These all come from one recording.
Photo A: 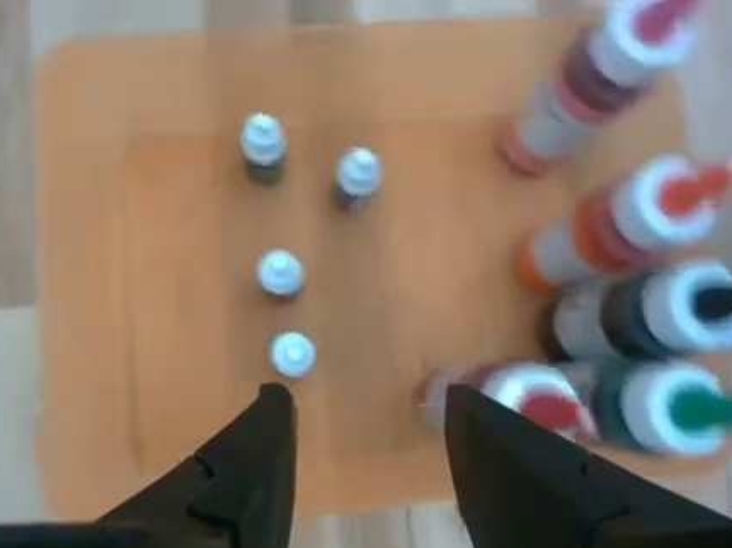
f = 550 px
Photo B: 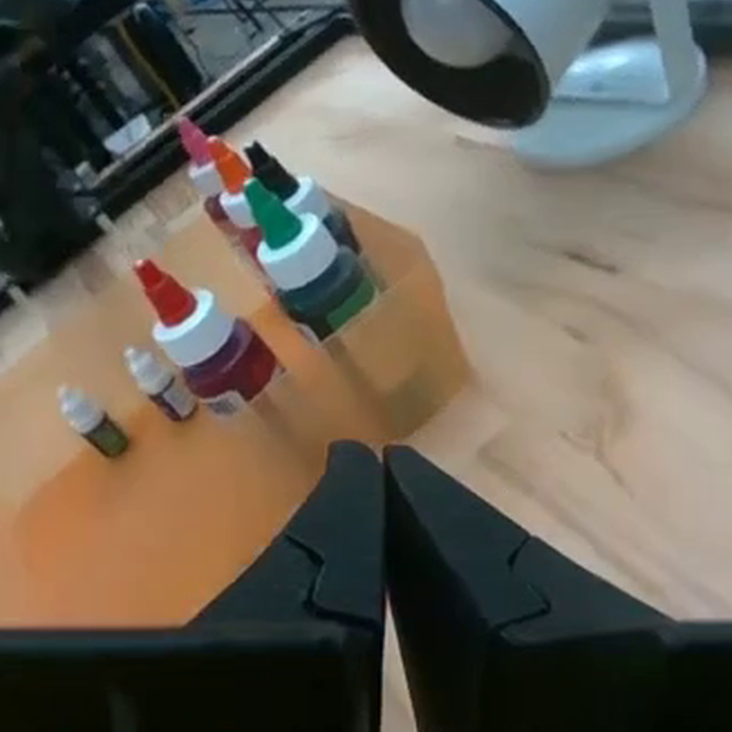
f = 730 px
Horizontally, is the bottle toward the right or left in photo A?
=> right
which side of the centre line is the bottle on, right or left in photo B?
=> left
